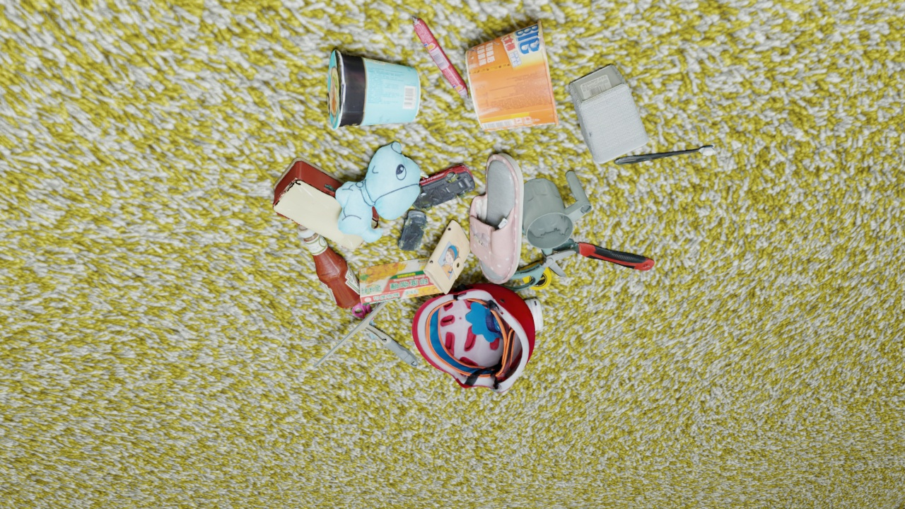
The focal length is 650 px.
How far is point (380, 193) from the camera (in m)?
1.033
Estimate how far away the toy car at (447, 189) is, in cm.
110.9
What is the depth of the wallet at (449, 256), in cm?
119.3
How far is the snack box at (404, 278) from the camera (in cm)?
123.2
